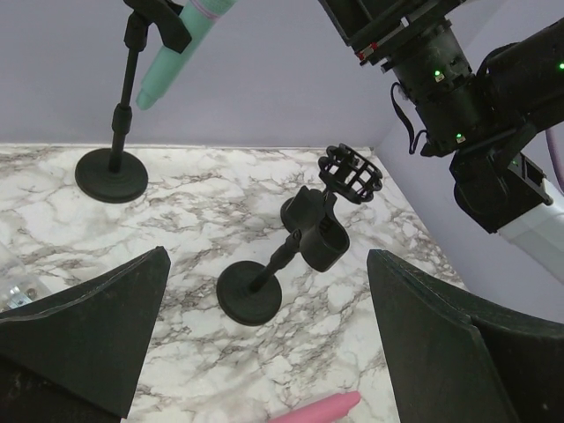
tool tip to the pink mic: 43 cm
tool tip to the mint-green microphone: 32 cm
